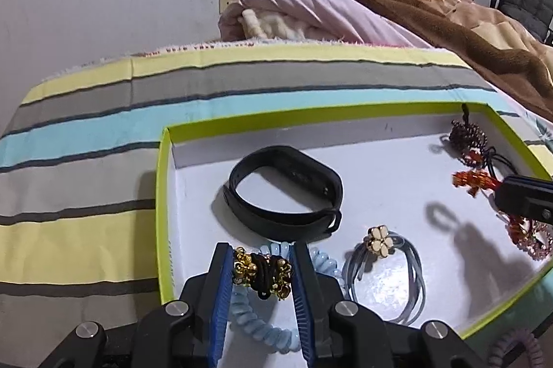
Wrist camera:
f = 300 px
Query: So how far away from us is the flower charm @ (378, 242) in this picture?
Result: In this image, the depth of the flower charm @ (378, 242) is roughly 5.5 in.
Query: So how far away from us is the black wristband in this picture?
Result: In this image, the depth of the black wristband is roughly 6.8 in.
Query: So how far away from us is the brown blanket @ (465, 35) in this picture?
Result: In this image, the depth of the brown blanket is roughly 19.9 in.
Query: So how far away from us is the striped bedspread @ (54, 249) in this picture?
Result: In this image, the depth of the striped bedspread is roughly 5.6 in.
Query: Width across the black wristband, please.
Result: Edge to edge, the black wristband spans 2.6 in.
